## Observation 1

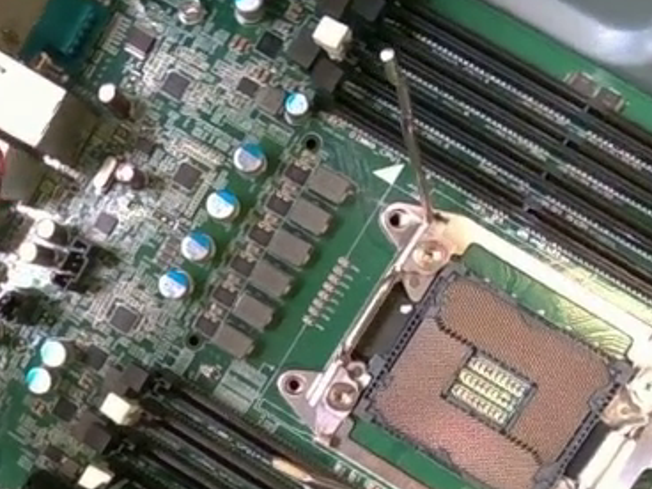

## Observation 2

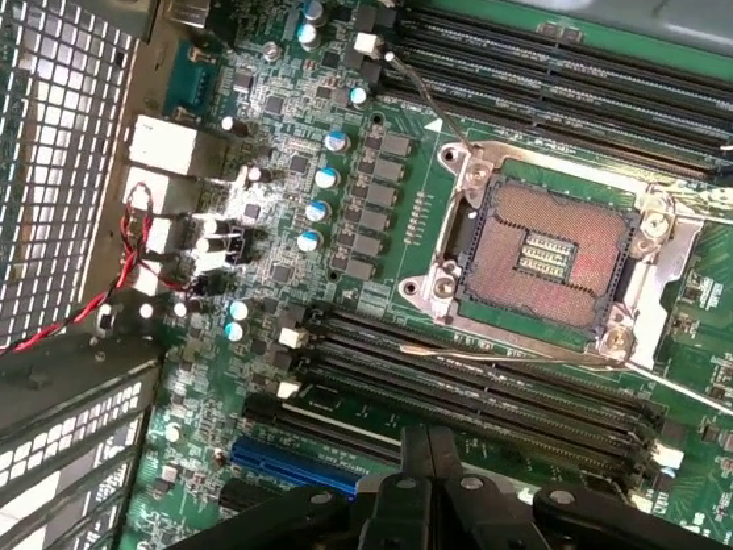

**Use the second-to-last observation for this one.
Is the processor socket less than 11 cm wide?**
Yes.

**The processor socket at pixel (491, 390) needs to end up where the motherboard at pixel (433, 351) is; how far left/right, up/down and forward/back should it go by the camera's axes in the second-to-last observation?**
Left 1.7 cm, up 1.1 cm, forward 0.0 cm.

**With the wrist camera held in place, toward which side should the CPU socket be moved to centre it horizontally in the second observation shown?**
Left.

